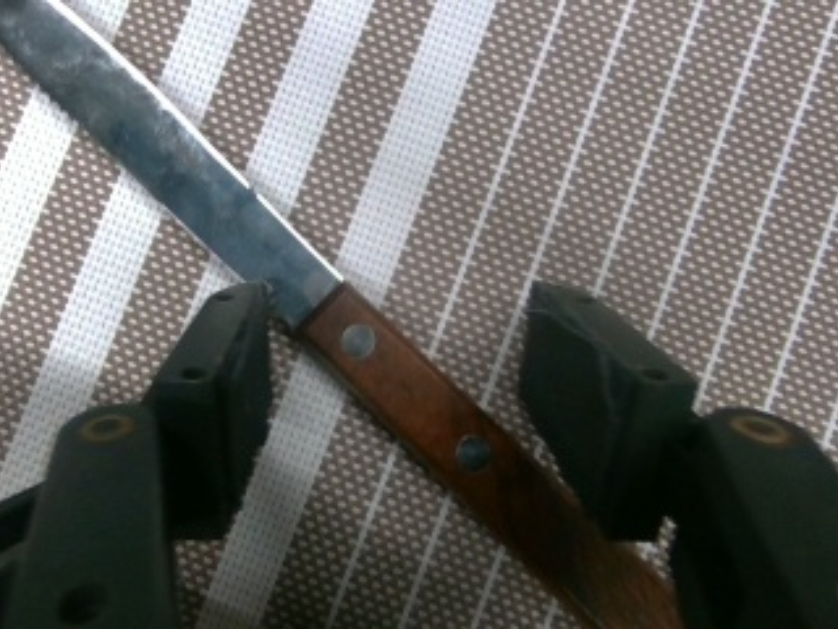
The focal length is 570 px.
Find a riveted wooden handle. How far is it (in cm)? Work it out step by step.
Position in the image: (598, 577)
Endpoints: (464, 503), (519, 446)
Apparent size = √((519 − 464)² + (503 − 446)²) = 79 px
Physical size ≈ 1.2 cm
Distance = focal length × physical size ÷ apparent size = 570 × 1.2 ÷ 79 = 8.7 cm
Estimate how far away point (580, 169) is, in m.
0.110
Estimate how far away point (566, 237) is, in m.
0.109
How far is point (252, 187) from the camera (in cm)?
10.8
